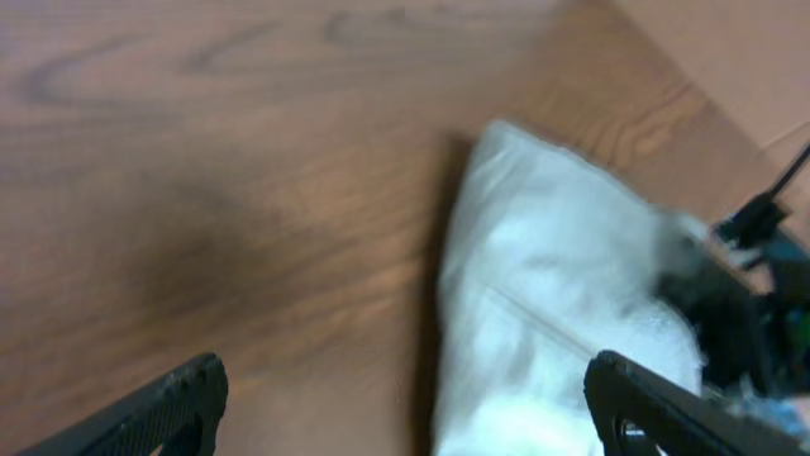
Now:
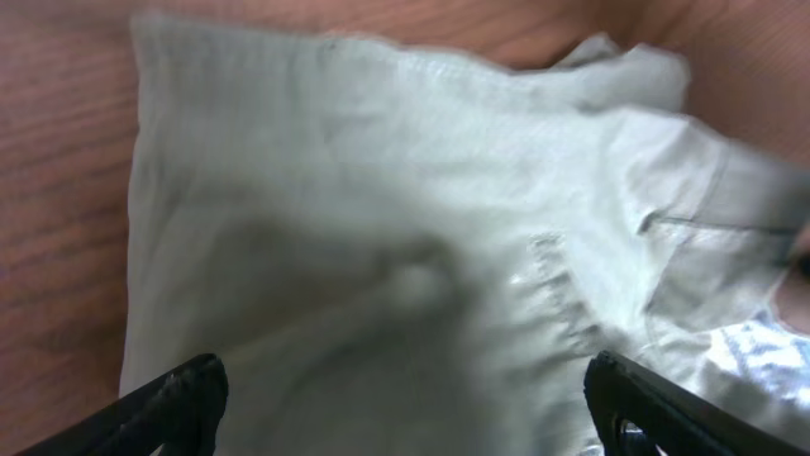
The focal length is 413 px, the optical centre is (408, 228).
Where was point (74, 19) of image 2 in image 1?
[105, 224]
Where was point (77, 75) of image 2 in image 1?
[103, 263]
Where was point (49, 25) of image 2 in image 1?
[88, 230]
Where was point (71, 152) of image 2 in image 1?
[92, 320]
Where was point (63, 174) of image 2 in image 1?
[85, 336]
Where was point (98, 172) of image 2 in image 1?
[109, 334]
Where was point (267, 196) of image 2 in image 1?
[233, 346]
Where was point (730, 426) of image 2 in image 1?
on the gripper
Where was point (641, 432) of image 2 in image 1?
on the gripper
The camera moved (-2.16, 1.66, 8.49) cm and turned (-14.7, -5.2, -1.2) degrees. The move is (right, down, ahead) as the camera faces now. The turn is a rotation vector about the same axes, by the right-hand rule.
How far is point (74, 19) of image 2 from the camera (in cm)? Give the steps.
Same point in image 1: (105, 224)
Lens distortion: small
Corrected for the turn = (105, 224) rotated by (14.7, 5.2, 1.2) degrees = (151, 113)
Shift in y = 113 - 19 = 94 px
Pixels from centre = 113 - 228 = -115 px
Depth = (focal length × move down - pixels from centre × move ahead) / shift = (413 × 1.66 - (-115) × 8.49) / 94 = (685.58 - (-976.35)) / 94 = 1661.93 / 94 = 17.7 cm
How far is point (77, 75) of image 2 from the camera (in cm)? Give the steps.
Same point in image 1: (103, 263)
Lens distortion: small
Corrected for the turn = (103, 263) rotated by (14.7, 5.2, 1.2) degrees = (155, 151)
Shift in x = 155 - 77 = 78 px
Pixels from centre = 155 - 408 = -253 px
Depth = (focal length × move right - pixels from centre × move ahead) / shift = (413 × (-2.16) - (-253) × 8.49) / 78 = (-892.08 - (-2147.97)) / 78 = 1255.89 / 78 = 16.1 cm
